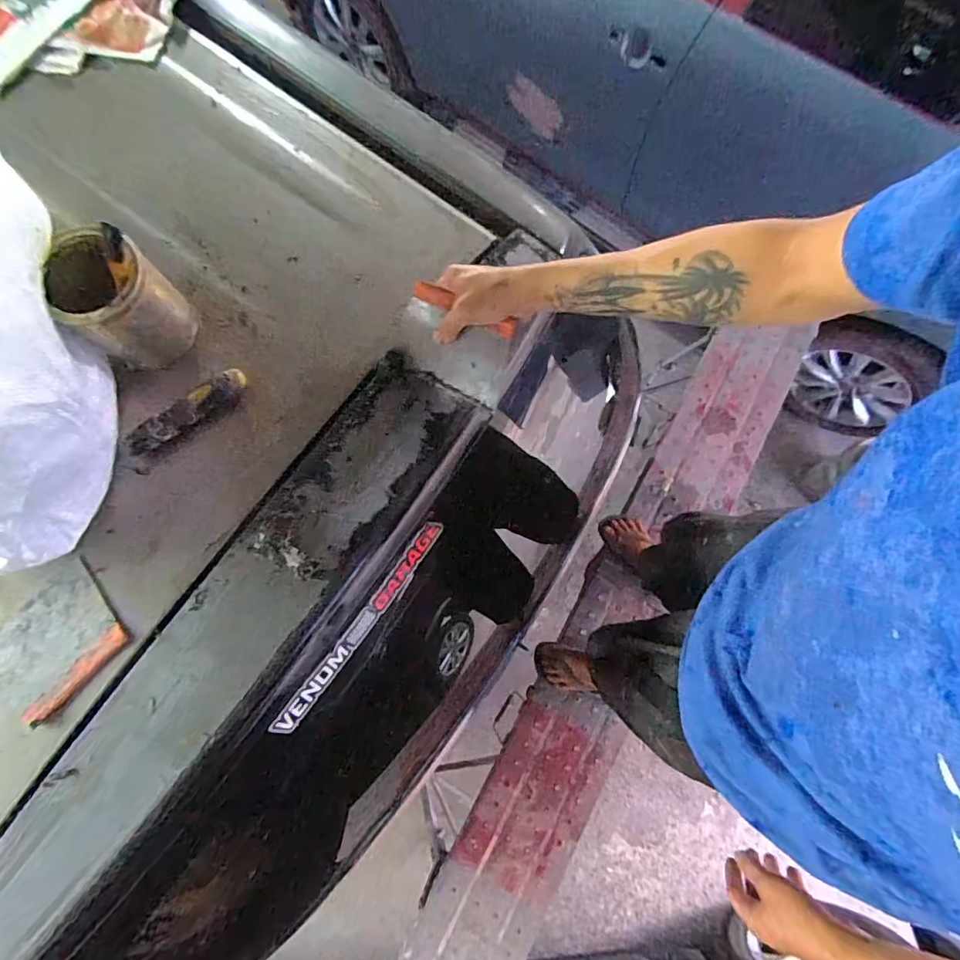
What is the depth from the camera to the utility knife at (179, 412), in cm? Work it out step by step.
Opposite edges: (129, 452), (246, 376)
Physical size across the view ≈ 14.9 cm
Size in the image = √((246 - 129)² + (452 - 376)²) = 140 px
Focal length ≈ 510 px
Distance = focal length · physical size / size in the image = 510 · 14.9 / 140 = 54.3 cm
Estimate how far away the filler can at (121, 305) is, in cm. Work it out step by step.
Opposite edges: (54, 237), (171, 364)
Physical size across the view ≈ 17.7 cm
Size in the image = √((171 - 54)² + (364 - 237)²) = 173 px
Distance = focal length · physical size / size in the image = 510 · 17.7 / 173 = 52.2 cm
